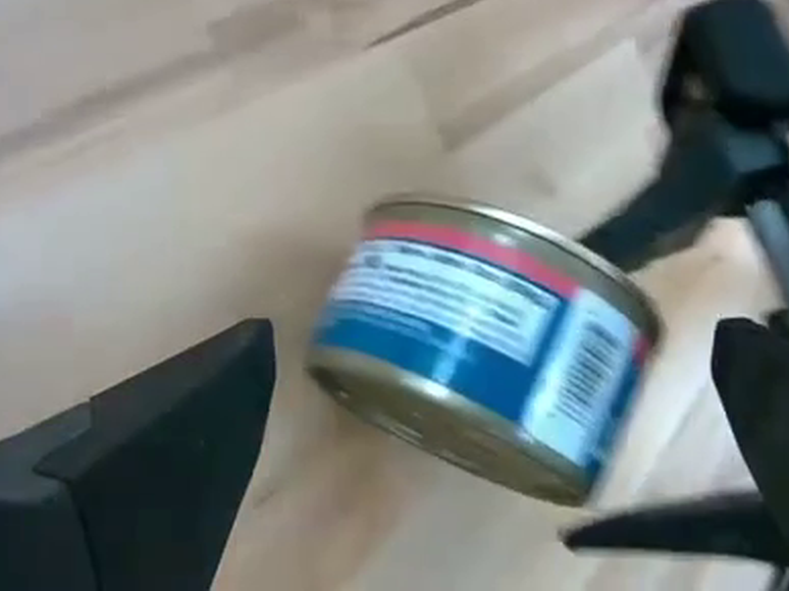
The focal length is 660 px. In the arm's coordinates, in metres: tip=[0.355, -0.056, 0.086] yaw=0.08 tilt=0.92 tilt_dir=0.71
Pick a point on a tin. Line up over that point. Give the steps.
Tin: pixel (482, 347)
Where the gripper would land: (334, 342)
Error right in the picture ≈ 0.017 m
Error up in the picture ≈ -0.001 m
Picture right, in the arm's axes = (cos(yaw), sin(yaw)) = (cos(0.08), sin(0.08)) = (0.997, 0.080)
Picture up, in the arm's axes = (-sin(yaw), cos(yaw)) = (-0.080, 0.997)
Move = error right * picture right + error up * picture up = 0.017 * (0.997, 0.080) + (-0.001) * (-0.080, 0.997) = (0.017, 0.000) m
New position = tip + move = (0.355, -0.056) + (0.017, 0.000) = (0.372, -0.056) m
Distance to move = sqrt(0.017^2 + 0.000^2) = 0.017 m
Lined up already (within 0.02 m)? 0.017 < 0.02, so yes
